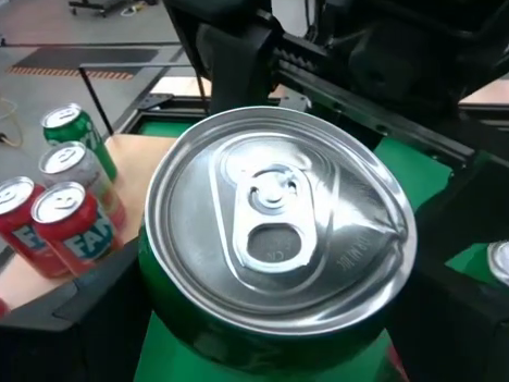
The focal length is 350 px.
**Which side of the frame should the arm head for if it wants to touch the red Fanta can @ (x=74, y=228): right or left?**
left

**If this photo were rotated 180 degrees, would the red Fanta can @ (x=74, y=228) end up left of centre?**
no

